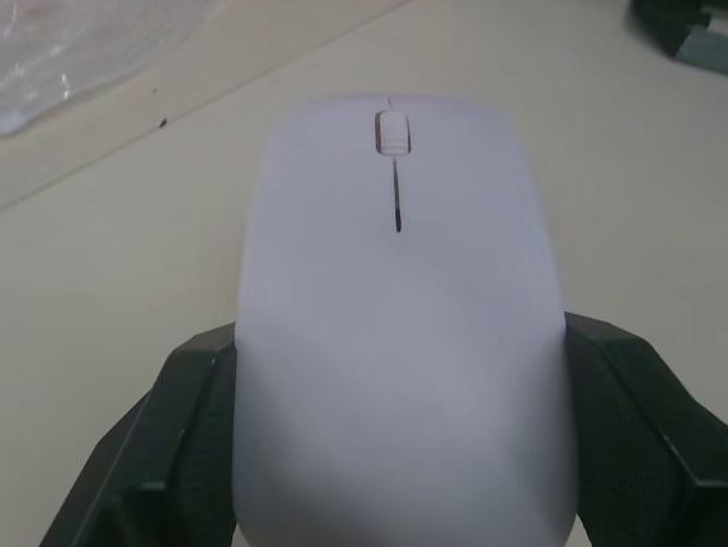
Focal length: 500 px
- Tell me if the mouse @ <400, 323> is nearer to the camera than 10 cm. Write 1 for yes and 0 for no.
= 1
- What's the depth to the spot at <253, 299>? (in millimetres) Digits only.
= 87
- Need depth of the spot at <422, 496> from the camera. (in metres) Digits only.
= 0.073
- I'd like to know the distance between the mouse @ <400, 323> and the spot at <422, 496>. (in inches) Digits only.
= 1.0
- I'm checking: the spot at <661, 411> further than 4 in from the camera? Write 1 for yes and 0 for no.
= 0
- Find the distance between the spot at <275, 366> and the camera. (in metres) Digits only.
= 0.080
